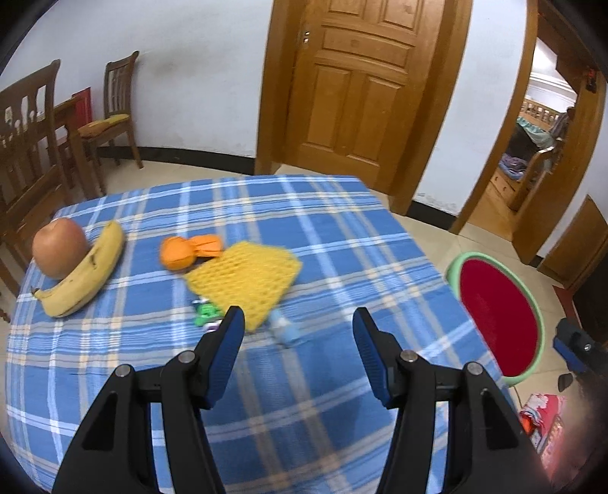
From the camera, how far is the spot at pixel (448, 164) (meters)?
1.060 meters

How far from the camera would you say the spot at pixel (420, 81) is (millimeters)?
940 millimeters

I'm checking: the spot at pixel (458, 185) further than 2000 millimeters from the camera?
No

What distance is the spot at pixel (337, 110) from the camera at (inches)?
48.7 inches

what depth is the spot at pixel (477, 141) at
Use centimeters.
90.2 centimeters

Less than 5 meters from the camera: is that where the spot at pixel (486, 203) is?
Yes

